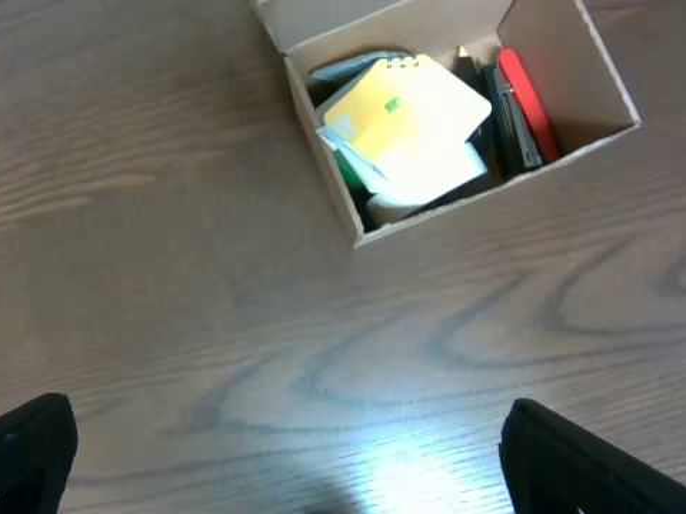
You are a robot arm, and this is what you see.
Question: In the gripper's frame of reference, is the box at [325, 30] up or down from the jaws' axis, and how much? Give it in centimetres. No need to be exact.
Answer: 7 centimetres up

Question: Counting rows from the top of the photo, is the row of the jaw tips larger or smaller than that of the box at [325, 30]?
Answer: larger

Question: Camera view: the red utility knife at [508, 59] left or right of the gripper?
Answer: right

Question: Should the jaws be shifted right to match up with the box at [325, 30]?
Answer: yes

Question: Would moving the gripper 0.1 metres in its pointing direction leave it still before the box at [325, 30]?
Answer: yes

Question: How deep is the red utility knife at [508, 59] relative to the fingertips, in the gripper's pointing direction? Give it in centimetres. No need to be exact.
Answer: 34 centimetres

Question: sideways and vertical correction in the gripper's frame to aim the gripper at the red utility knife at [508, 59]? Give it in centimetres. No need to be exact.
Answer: 18 centimetres right and 5 centimetres up

